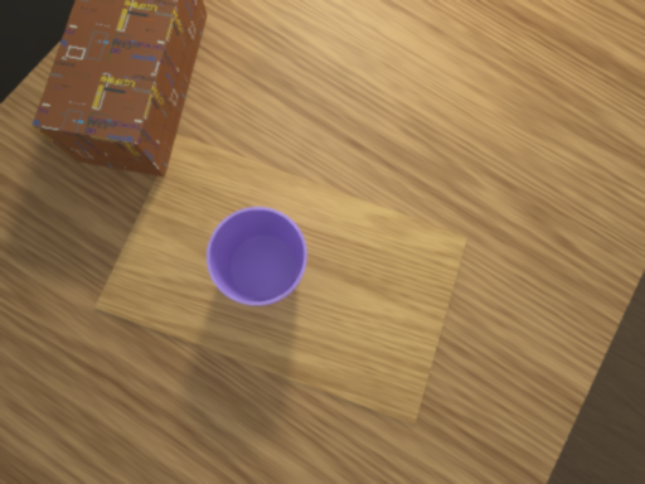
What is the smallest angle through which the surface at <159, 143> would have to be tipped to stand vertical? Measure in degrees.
0 deg

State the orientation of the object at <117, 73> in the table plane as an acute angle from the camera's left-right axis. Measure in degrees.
81 deg

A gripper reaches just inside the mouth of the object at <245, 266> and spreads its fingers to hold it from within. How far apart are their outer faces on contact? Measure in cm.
8.7 cm

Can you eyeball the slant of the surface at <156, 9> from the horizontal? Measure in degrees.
0 deg

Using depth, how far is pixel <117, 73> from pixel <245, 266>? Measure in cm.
22.9 cm

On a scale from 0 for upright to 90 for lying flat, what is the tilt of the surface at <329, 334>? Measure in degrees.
90 deg

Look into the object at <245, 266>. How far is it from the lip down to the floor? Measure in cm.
7.2 cm

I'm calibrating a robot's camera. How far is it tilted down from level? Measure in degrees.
77 deg

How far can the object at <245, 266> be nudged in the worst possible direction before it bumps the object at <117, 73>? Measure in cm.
10.8 cm

